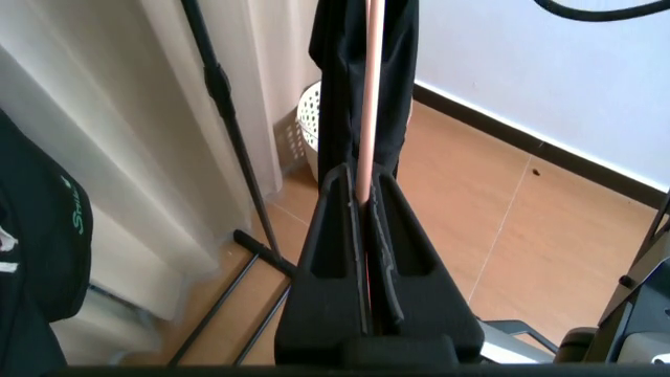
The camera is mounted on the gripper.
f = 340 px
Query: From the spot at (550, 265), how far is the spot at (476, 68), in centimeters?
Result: about 80.2cm
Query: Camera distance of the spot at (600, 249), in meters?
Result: about 1.247m
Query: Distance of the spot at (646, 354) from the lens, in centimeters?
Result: about 27.9cm
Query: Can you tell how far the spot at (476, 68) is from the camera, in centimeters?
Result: about 137.6cm
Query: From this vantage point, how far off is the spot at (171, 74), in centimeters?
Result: about 64.8cm
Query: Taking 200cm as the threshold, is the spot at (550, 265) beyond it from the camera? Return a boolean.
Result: false
